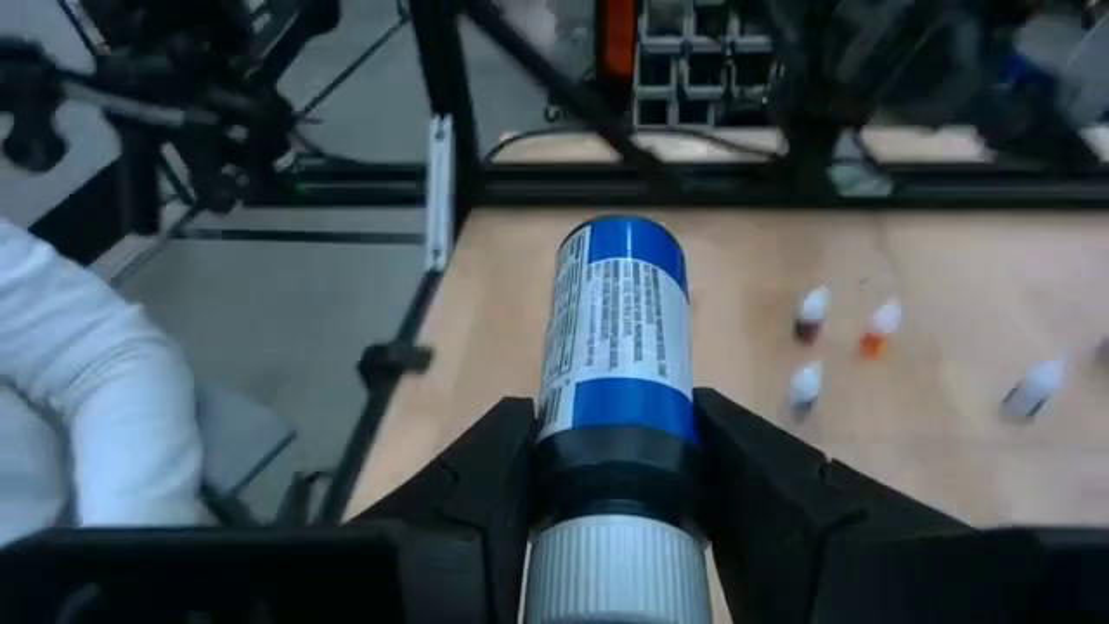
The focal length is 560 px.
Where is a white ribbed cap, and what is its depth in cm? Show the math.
Position in the image: (617, 572)
Endpoints: (529, 569), (706, 569)
Span in pixels = 706 - 529 = 177 px
Actual span ≈ 2.5 cm
Distance from the camera = focal length · actual span / span in pixels = 560 · 2.5 / 177 = 7.9 cm
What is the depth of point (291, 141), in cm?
67.6
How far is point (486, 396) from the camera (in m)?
0.443
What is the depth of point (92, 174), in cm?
220.7
